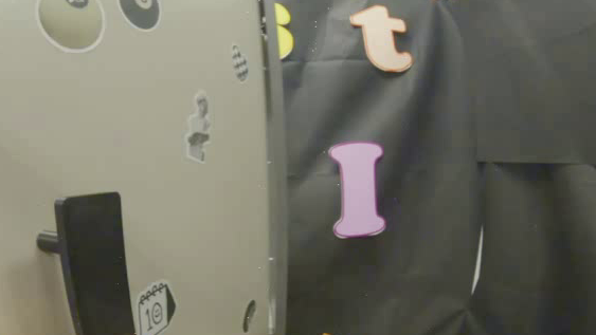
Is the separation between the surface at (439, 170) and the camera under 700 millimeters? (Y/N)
N

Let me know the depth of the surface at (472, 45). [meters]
About 0.977 meters from the camera.

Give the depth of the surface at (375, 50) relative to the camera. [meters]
The camera is 1.015 meters from the surface at (375, 50).

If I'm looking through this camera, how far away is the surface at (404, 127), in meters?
1.006 meters or so.

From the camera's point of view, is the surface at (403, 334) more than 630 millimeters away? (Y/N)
Y

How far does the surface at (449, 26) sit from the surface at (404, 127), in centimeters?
About 50.4 centimeters.

